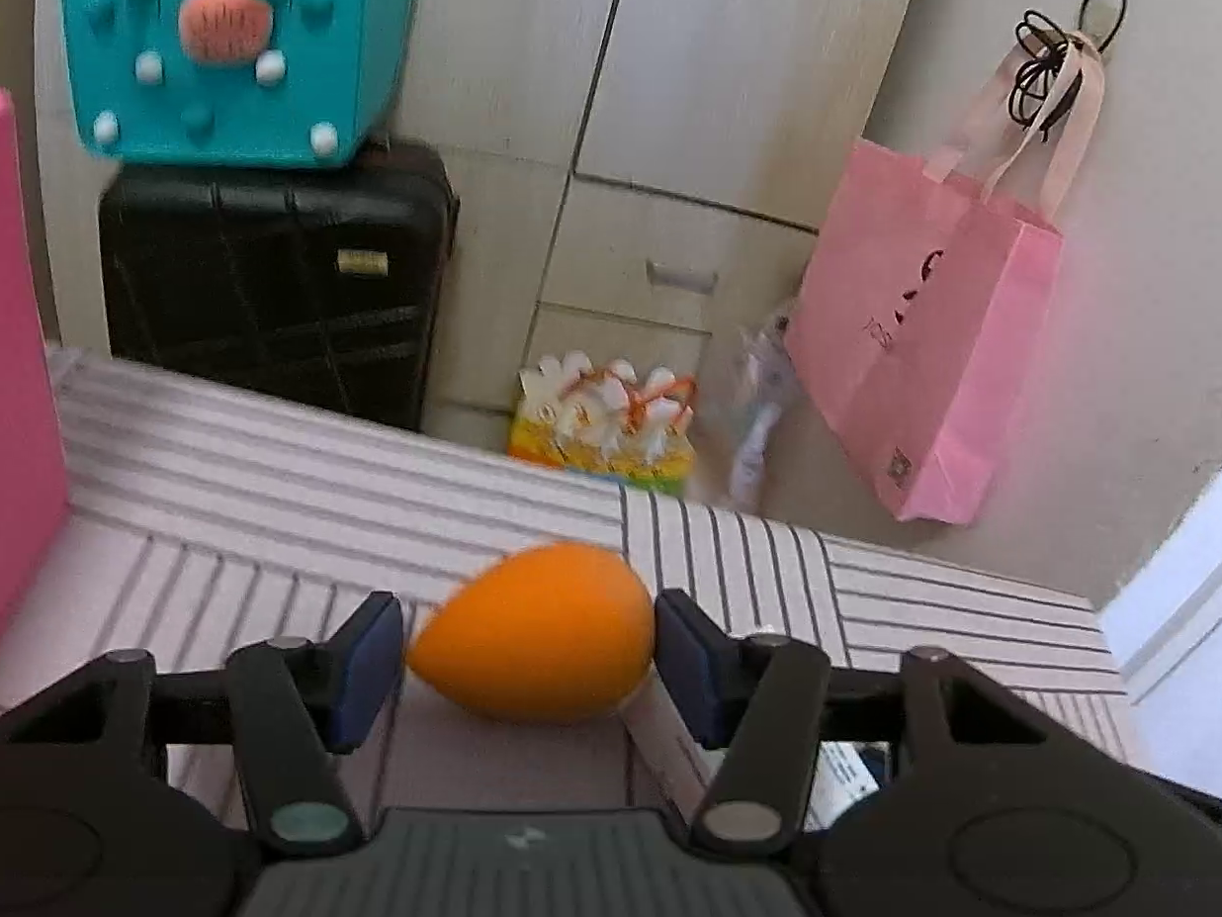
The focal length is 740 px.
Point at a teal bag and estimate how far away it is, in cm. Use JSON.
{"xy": [206, 45], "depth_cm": 52.8}
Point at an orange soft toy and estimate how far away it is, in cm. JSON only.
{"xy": [552, 635], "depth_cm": 13.7}
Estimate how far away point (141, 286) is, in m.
0.655
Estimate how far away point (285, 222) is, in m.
0.639
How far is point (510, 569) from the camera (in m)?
0.147
